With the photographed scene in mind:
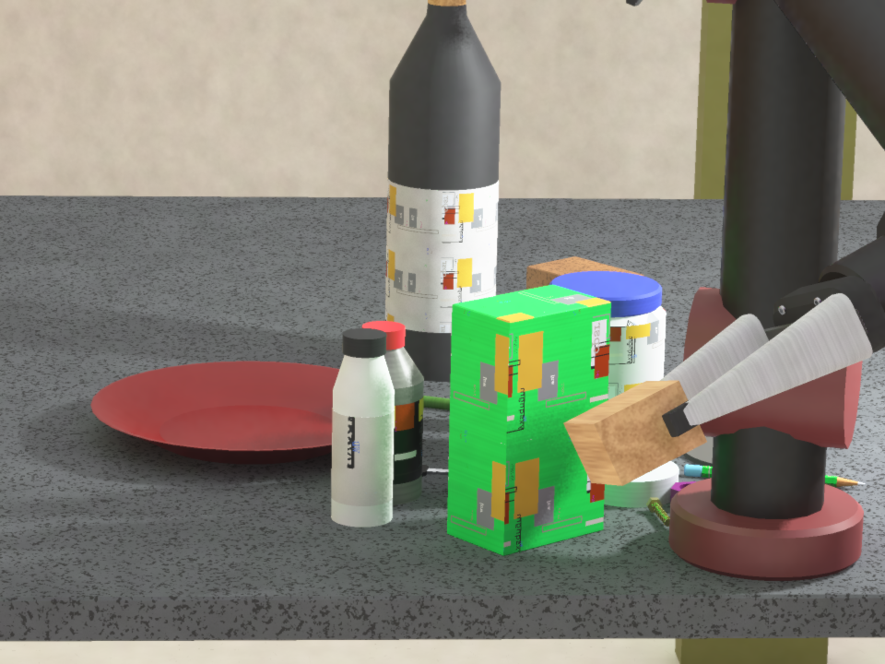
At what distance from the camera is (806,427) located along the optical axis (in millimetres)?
2142

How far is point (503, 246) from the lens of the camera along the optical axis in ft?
9.994

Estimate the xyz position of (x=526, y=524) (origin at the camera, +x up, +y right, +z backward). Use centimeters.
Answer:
(-12.9, 5.6, -219.7)

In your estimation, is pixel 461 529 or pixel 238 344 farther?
pixel 238 344

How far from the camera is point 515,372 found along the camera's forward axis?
7.088ft

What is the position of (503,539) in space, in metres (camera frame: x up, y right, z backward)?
(-0.138, 0.041, -2.186)

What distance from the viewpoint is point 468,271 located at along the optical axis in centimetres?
258.1

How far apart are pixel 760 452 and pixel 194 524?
0.391 m

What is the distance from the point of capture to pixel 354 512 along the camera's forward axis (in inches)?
88.22

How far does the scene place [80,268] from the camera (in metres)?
2.930

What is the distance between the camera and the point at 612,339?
233.8 centimetres

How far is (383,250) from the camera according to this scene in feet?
9.915

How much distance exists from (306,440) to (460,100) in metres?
0.307

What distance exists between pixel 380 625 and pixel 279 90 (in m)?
4.108

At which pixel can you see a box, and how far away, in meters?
(521, 416), 2.172 meters

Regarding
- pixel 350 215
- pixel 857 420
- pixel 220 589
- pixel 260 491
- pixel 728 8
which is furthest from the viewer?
pixel 728 8

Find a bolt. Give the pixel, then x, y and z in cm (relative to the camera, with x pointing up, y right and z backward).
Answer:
(658, 510), at (-12.3, 15.0, -227.0)

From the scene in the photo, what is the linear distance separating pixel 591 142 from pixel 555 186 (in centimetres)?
11.1

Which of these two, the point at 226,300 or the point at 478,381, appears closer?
the point at 478,381
